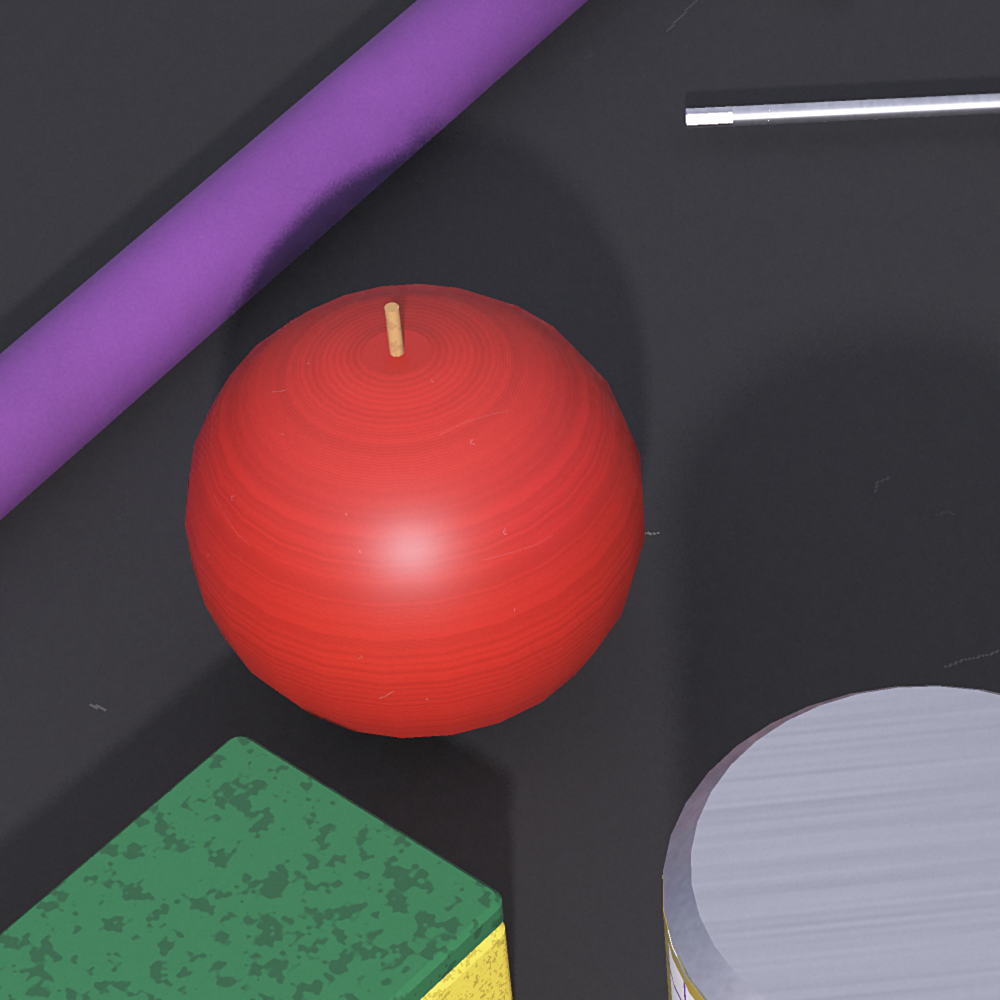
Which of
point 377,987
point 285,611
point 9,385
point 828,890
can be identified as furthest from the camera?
point 9,385

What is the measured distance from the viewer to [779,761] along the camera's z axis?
531 millimetres

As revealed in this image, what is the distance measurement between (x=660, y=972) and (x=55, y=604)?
5.86 inches

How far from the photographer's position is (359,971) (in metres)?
0.61

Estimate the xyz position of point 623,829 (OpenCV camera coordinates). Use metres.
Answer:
(0.022, 0.059, 0.670)

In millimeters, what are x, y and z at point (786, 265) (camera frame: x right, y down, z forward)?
(59, -48, 779)

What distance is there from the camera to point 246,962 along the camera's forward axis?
60.9cm

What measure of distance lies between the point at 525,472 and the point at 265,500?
0.04 m

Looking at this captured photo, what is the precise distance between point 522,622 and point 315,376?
5.6cm

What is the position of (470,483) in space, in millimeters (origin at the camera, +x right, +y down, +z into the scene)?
(-5, -3, 639)

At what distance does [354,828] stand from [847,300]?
19.5 centimetres

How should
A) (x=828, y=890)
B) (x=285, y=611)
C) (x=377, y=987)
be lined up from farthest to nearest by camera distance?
1. (x=285, y=611)
2. (x=377, y=987)
3. (x=828, y=890)

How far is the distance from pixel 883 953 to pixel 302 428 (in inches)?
7.10

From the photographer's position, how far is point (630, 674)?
69.7cm

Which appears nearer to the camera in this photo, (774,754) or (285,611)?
(774,754)

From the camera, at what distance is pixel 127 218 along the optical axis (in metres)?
0.81

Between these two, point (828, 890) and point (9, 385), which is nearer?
point (828, 890)

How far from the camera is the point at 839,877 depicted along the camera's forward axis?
515 millimetres

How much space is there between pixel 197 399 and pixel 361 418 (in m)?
0.12

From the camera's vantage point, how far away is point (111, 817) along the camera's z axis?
0.68 meters

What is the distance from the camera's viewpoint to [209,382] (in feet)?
2.51

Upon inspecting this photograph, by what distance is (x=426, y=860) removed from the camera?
2.042 ft
